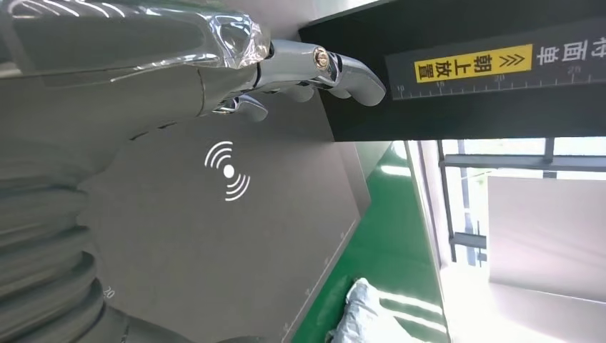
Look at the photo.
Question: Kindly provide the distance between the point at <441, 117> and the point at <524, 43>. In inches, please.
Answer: Just about 3.7 inches.

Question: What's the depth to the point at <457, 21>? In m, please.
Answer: Maybe 0.259 metres.

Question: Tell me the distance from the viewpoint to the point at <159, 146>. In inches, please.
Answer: That's 8.6 inches.

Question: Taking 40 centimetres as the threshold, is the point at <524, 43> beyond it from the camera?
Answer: No.

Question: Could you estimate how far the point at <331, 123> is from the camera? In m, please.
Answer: 0.404 metres or so.

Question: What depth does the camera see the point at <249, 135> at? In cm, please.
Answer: Its depth is about 30.0 centimetres.

